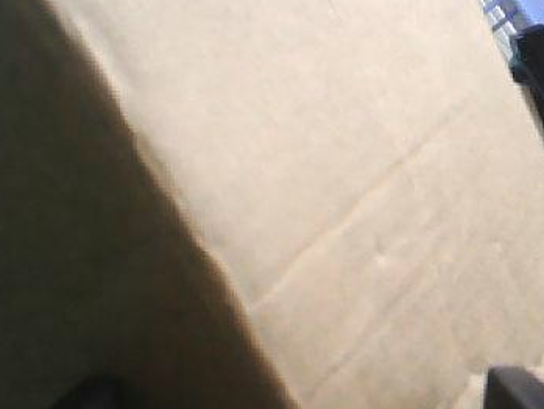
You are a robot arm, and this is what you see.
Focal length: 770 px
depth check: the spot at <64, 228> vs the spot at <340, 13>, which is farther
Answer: the spot at <340, 13>
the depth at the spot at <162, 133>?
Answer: ~10.1 cm
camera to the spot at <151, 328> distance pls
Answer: ~10.8 cm
